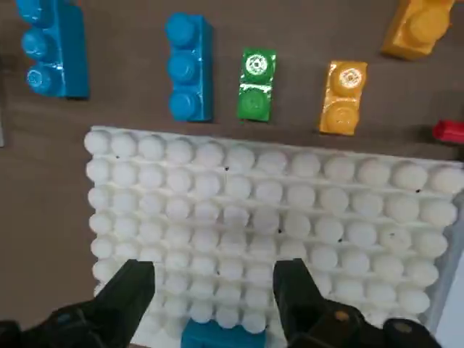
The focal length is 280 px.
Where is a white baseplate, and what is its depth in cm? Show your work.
Pixel: (362, 218)
Edge pixels: (94, 233), (437, 267)
Size in pixels = √((437 − 94)² + (267 − 233)²) = 345 px
Physical size ≈ 37.2 cm
Distance = focal length × physical size ÷ size in pixels = 280 × 37.2 ÷ 345 = 30.2 cm
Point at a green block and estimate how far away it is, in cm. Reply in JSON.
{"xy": [255, 85], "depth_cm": 24.7}
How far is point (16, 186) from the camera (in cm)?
37.6
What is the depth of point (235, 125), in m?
0.305
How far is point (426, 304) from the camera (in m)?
0.278
